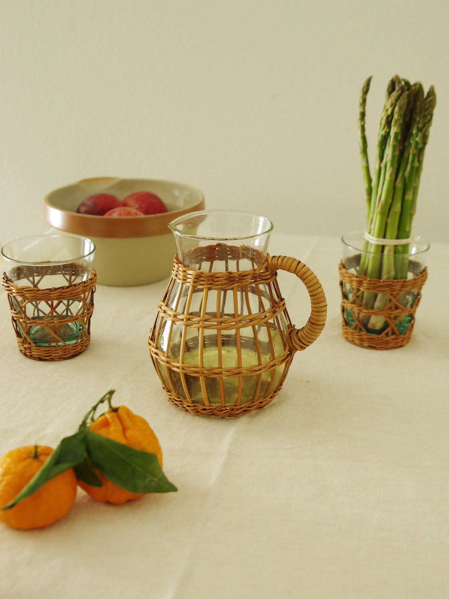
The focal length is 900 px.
How far does the bowl rim located at (x=117, y=223) lie from the point of view of this shot?

about 41.7 inches

closer to camera: the ceramic bowl located at (x=124, y=234) or the glass vase with asparagus located at (x=392, y=183)?

the glass vase with asparagus

What's the distance from my viewpoint to the glass pitcher located at (x=227, y=316)?

about 31.1 inches

Depth of the point at (x=390, y=153) from the viewer?

about 35.3 inches

Say how far the bowl rim located at (x=117, y=223) is from the glass pitcher located at (x=227, y=316).

about 12.4 inches

